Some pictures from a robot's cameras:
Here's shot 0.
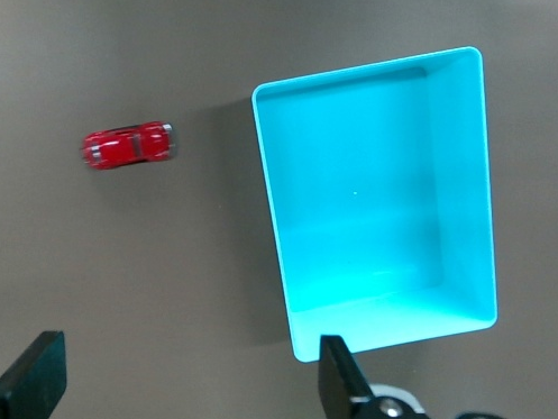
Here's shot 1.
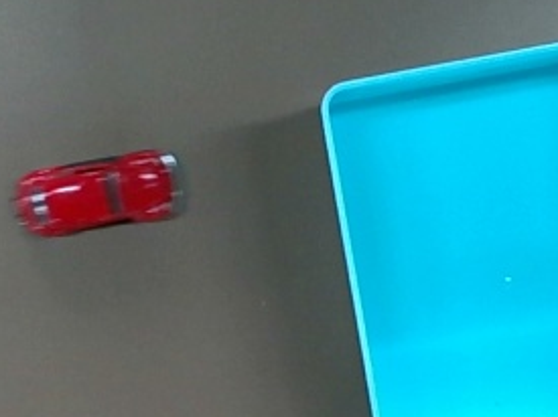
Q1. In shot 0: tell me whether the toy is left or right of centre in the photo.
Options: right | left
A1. left

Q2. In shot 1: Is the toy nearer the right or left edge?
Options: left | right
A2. left

